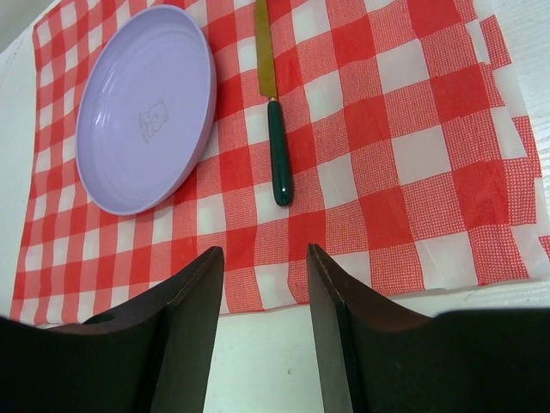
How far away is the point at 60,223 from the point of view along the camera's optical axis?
399mm

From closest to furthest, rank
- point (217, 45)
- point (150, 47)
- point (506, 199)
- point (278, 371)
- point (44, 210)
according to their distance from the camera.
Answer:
1. point (506, 199)
2. point (278, 371)
3. point (217, 45)
4. point (150, 47)
5. point (44, 210)

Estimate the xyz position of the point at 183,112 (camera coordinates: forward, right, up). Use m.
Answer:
(0.312, -0.086, 0.089)

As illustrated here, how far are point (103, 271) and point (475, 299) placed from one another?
325 millimetres

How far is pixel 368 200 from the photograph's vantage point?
207mm

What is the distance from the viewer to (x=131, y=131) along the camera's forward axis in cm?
35.1

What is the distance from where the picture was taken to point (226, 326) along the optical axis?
268mm

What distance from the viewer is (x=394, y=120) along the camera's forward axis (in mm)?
207

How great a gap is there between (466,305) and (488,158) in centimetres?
8.0

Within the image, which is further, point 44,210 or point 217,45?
point 44,210

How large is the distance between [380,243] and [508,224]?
0.210ft

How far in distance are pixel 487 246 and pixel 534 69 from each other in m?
0.103

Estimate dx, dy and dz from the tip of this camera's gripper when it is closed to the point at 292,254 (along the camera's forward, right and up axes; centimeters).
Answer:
(8.2, 1.6, -1.1)

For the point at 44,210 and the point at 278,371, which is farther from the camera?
the point at 44,210

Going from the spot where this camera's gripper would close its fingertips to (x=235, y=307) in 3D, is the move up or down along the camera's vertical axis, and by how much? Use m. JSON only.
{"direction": "down", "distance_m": 0.053}

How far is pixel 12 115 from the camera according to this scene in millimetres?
527

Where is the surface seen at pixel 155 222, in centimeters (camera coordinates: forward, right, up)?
(31.2, -11.2, -1.2)

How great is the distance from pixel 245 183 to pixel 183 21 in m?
0.163

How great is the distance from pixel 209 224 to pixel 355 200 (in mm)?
124

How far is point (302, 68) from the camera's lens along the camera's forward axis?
0.251 metres

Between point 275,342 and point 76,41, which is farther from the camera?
point 76,41

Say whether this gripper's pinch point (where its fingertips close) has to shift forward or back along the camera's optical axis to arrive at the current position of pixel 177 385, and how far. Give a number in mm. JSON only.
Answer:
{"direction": "back", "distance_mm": 74}

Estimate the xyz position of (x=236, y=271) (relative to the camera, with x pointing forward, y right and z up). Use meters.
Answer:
(0.252, -0.030, -0.046)

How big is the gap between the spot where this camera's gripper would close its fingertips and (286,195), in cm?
9.6

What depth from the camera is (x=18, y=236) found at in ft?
1.530

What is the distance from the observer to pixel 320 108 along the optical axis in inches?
9.46

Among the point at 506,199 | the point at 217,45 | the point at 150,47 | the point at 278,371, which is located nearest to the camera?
the point at 506,199
